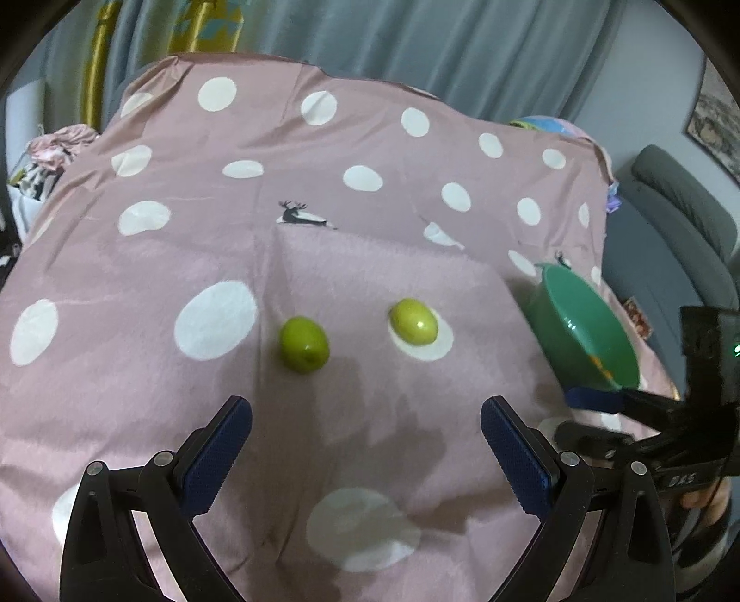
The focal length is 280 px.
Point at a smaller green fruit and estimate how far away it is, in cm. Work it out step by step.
Position in the image: (412, 320)
Edges: (398, 302), (429, 344)
Apparent size = √((429 − 398)² + (344 − 302)²) = 52 px
Real size ≈ 4.6 cm
Distance from the camera = focal length × real size ÷ apparent size = 280 × 4.6 ÷ 52 = 24.8 cm
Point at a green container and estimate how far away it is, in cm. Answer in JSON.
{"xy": [576, 352], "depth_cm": 22.5}
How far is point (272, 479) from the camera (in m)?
0.14
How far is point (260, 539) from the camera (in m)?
0.10
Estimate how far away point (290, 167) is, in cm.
42.1
